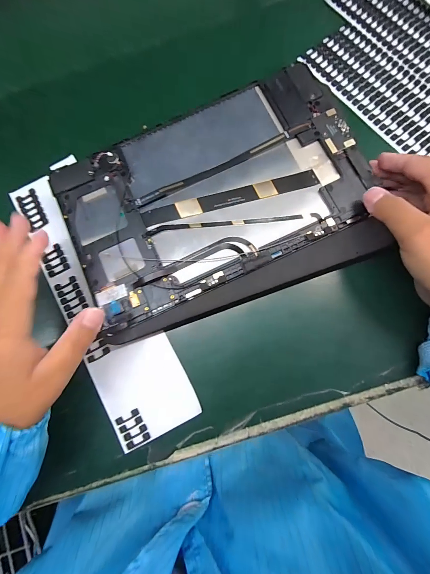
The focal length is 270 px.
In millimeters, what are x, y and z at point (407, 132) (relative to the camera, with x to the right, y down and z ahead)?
(172, -138, 239)

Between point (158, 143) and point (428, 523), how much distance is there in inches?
12.73

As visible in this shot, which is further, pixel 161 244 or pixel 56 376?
pixel 161 244

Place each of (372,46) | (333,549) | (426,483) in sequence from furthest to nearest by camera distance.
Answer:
(372,46), (426,483), (333,549)

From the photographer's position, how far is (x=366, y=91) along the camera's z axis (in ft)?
0.818

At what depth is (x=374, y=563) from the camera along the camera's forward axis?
0.136m

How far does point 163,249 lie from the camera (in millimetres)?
213

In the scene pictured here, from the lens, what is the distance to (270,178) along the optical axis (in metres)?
0.218

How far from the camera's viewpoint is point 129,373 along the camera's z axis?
0.231m

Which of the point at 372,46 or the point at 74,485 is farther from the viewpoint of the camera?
the point at 372,46

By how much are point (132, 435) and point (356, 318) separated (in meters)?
0.204

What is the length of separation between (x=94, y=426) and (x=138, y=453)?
4.3 cm

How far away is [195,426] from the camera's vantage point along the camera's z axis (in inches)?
8.34

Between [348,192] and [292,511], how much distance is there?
0.226 meters

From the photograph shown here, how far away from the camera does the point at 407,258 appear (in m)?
0.173

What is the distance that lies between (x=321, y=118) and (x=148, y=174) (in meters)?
0.150

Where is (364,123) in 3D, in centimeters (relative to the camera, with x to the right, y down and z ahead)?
(13.7, -15.0, 24.4)

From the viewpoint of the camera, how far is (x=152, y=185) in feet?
0.730

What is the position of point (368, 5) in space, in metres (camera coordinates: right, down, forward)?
(0.153, -0.279, 0.265)

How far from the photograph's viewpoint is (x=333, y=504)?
171 millimetres

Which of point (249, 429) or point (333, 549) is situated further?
point (249, 429)

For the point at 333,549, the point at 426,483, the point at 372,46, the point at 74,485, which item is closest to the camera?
the point at 333,549

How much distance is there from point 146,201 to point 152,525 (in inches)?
9.74
